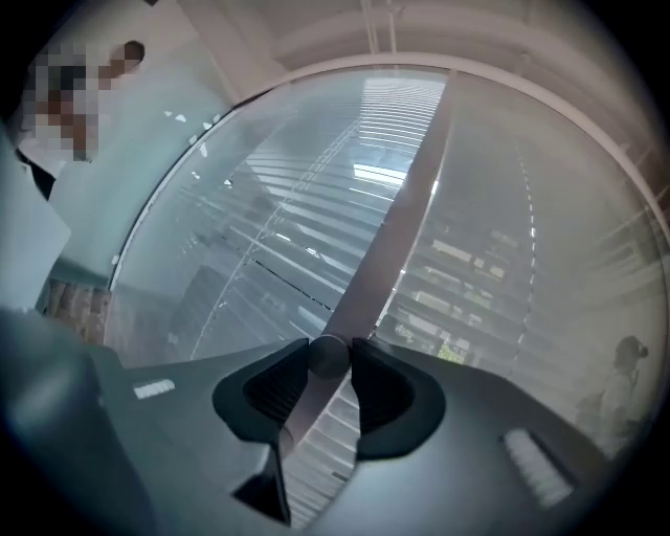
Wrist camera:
Q1. Tell me which of the surface at (x=378, y=348) and the surface at (x=265, y=205) is more distant from the lens. Reply in plain English.
A1. The surface at (x=265, y=205) is further away.

Q2. Seen from the camera, which is farther off, the surface at (x=338, y=359) or the surface at (x=248, y=341)? Reply in plain English.
A2. The surface at (x=248, y=341), I'd say.

Q3. How far away from the viewer does the surface at (x=198, y=158) sit in cm? Reply in plain English.
A3. 52.0 centimeters or so.

Q4. I want to know how far the surface at (x=203, y=351) is from the camera. In cm, please. Reply in plain English.
A4. 16.8 centimeters, roughly.

Q5. Estimate, in the real 3D scene, the distance from the surface at (x=338, y=359) to the surface at (x=265, y=205). In cm, please. Reply in plain English.
A5. About 23.7 centimeters, straight-line.

Q6. Depth estimate for the surface at (x=247, y=343), please. In cm, please. Reply in plain English.
A6. Maybe 15.3 centimeters.

